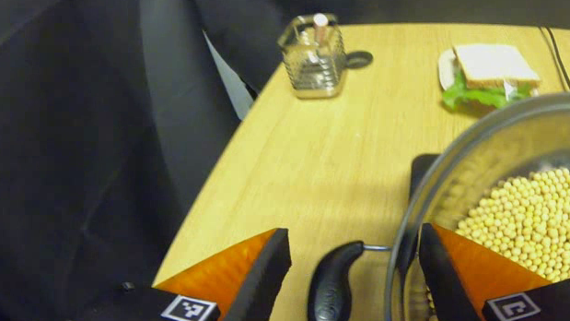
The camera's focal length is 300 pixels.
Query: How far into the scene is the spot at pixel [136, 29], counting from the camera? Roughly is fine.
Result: 51 cm
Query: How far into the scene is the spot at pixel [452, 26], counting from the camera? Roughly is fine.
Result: 47 cm
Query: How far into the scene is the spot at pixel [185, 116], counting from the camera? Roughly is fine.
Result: 67 cm
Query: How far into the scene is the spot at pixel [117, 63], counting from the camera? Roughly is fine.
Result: 51 cm
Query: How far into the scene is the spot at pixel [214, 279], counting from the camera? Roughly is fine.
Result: 10 cm
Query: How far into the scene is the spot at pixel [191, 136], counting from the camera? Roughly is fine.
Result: 70 cm
